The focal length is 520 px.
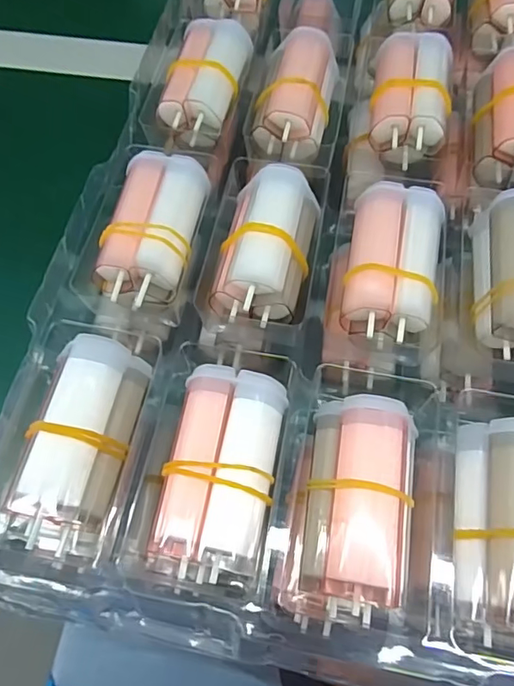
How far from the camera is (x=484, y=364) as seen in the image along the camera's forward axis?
229 millimetres

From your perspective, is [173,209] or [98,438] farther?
[173,209]

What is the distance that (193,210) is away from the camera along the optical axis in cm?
23.2

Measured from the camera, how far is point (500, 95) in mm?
250

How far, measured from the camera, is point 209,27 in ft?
0.899

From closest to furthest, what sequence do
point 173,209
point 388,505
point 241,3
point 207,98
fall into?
1. point 388,505
2. point 173,209
3. point 207,98
4. point 241,3

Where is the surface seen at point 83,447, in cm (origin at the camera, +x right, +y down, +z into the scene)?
(-6.0, 3.6, 17.9)

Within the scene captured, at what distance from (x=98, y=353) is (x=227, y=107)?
0.488ft

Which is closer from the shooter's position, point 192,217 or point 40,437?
point 40,437

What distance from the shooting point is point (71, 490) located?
173 mm

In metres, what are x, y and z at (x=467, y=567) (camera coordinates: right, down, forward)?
(0.068, 0.073, 0.168)

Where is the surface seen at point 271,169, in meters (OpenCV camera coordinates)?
(0.006, -0.076, 0.228)

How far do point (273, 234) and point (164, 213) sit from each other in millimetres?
49

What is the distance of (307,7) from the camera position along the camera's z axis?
33.9cm

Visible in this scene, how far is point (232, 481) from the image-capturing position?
16.9cm

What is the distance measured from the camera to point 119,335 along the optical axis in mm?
245

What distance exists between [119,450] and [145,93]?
0.185 meters

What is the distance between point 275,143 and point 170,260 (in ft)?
0.304

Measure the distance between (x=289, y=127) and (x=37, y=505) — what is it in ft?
0.654

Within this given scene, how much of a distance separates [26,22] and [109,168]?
32.6 cm

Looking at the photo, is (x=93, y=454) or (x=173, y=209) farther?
(x=173, y=209)

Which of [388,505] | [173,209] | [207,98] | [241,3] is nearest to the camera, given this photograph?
[388,505]

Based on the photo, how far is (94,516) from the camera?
17.8 cm
